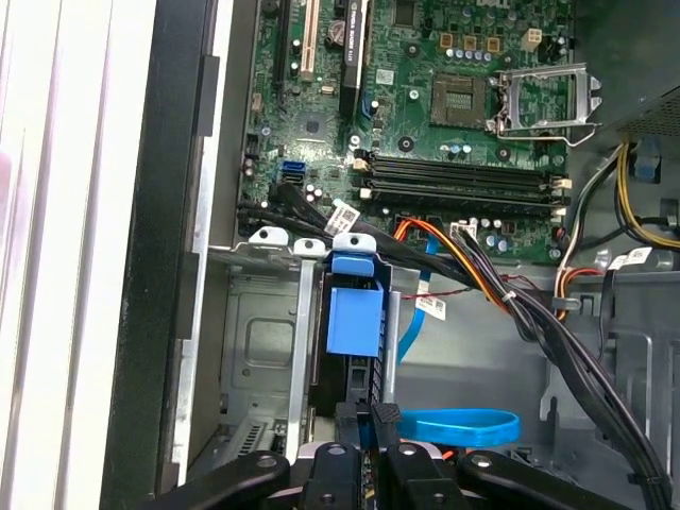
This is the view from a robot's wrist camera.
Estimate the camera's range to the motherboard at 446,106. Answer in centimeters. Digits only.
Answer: 32
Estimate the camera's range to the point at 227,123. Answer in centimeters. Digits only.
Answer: 26
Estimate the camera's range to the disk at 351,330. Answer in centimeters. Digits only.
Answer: 17
